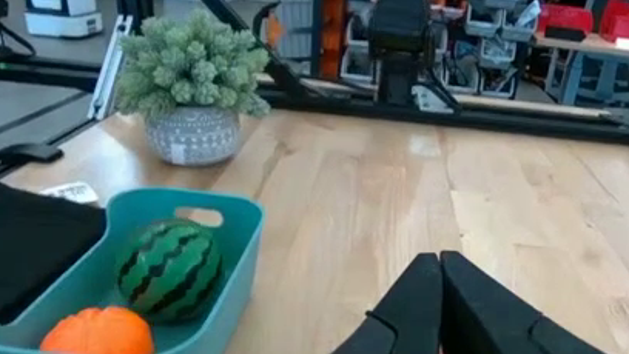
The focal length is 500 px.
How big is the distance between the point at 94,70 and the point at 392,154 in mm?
451

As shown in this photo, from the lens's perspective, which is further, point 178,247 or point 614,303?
point 614,303

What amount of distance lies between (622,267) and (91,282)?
1.284ft

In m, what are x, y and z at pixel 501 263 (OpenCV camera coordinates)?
(0.151, 0.070, 0.384)

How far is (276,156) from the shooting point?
55.8 cm

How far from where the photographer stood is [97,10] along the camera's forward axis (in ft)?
12.977

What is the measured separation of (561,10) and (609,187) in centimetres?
188.8

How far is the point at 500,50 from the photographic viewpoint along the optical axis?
199.2cm

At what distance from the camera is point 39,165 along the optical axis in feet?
1.682

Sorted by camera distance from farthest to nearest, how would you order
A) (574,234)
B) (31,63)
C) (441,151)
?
(31,63) > (441,151) > (574,234)

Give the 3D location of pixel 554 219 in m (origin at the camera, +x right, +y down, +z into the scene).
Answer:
(0.230, 0.041, 0.451)

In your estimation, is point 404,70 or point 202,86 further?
point 404,70

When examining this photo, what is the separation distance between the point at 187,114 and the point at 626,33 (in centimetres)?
223.2

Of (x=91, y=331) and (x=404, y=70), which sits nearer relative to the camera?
(x=91, y=331)

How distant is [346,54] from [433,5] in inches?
19.03

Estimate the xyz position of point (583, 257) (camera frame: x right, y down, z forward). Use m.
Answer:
(0.227, 0.068, 0.393)

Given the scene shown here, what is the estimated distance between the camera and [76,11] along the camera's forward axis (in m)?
3.820

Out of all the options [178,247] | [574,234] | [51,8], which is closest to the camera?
[178,247]

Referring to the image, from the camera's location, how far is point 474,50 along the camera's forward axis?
206.6cm

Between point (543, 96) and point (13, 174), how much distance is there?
10.365ft

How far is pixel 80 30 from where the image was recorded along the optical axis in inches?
151.84

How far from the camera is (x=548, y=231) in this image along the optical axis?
1.412 ft

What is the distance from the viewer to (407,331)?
0.066 metres
